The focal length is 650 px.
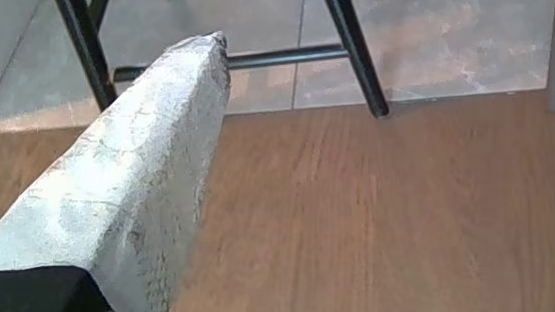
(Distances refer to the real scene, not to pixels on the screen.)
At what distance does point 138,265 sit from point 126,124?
24 mm

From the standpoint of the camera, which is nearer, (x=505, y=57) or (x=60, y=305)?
(x=60, y=305)

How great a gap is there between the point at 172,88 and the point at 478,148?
849 millimetres

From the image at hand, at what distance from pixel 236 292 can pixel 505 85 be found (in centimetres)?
48.8

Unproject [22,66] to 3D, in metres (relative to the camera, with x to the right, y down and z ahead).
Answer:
(-0.421, -0.157, 1.206)

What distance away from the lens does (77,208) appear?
89mm

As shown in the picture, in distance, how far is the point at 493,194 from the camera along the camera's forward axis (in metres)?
0.85

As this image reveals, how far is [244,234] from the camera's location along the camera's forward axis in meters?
0.92

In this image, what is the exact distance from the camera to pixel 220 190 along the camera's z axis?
970 mm

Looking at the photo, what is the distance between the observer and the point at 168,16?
47.92 inches

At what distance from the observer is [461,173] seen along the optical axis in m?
0.89

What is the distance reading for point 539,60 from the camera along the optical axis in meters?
0.96

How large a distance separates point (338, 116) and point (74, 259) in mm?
925

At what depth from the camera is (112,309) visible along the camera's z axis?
0.283ft

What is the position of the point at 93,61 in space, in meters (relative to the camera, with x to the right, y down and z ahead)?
(-0.234, -0.128, 0.914)

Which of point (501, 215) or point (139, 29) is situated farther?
point (139, 29)

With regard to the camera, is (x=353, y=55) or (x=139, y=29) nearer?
(x=353, y=55)

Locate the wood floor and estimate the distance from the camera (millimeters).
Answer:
(395,258), 843 millimeters
